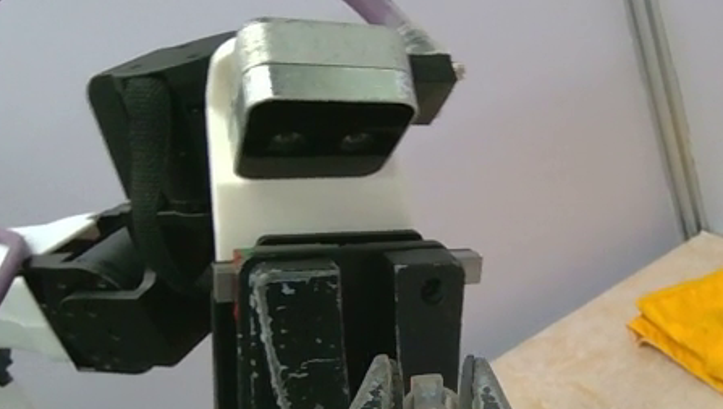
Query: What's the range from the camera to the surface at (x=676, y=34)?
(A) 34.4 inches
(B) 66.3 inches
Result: (A) 34.4 inches
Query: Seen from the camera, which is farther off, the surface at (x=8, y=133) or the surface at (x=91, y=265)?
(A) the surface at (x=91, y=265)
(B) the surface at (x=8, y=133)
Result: (B) the surface at (x=8, y=133)
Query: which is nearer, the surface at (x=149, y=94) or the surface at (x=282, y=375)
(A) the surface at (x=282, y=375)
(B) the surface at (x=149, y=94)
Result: (A) the surface at (x=282, y=375)
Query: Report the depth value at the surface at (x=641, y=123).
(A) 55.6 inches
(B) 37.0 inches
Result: (B) 37.0 inches
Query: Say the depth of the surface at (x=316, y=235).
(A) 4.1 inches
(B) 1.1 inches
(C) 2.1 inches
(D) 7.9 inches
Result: (D) 7.9 inches
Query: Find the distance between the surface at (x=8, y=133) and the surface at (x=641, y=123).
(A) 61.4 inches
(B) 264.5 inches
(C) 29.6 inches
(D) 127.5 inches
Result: (C) 29.6 inches
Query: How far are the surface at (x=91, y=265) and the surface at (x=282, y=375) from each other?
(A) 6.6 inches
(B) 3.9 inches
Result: (A) 6.6 inches
